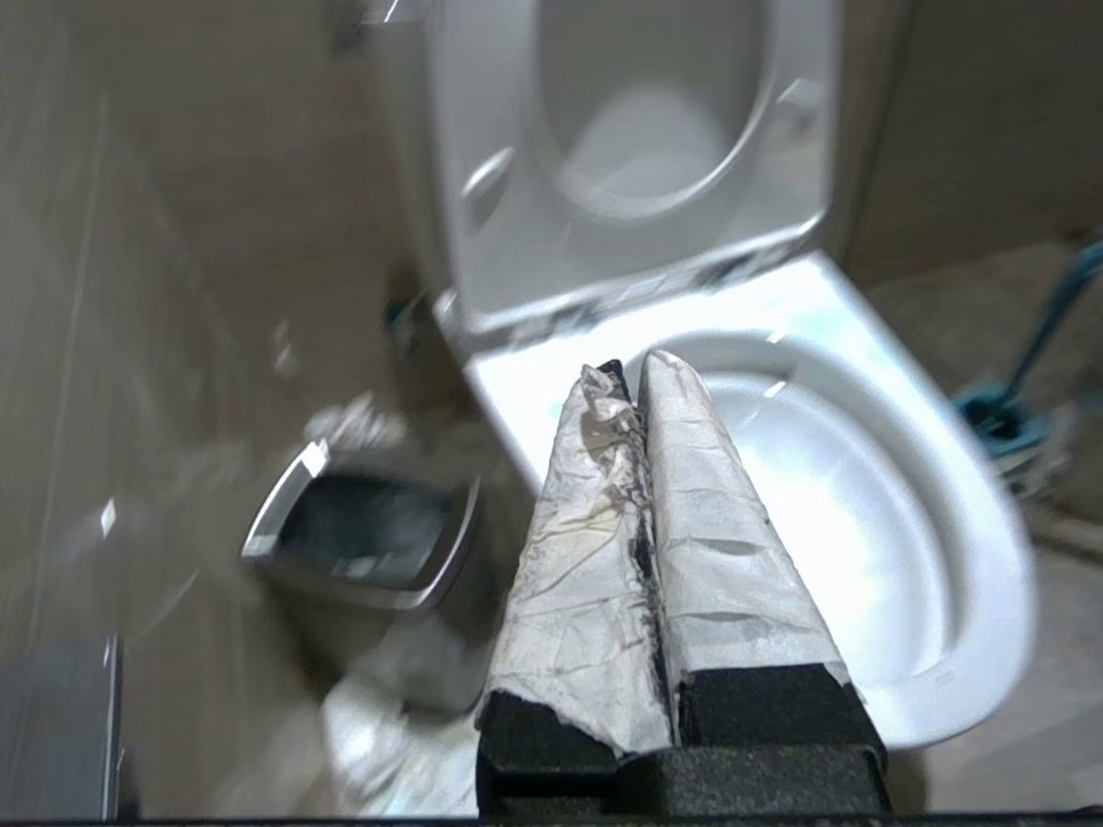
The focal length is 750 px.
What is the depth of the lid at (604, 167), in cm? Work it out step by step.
Real size ≈ 42.0 cm
Edge pixels: (400, 167), (828, 167)
Size in the image = 828 - 400 = 428 px
Distance = focal length * real size / size in the image = 750 * 42.0 / 428 = 73.6 cm
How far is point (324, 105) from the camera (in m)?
0.89
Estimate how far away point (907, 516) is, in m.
0.67
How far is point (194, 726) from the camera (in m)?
0.57
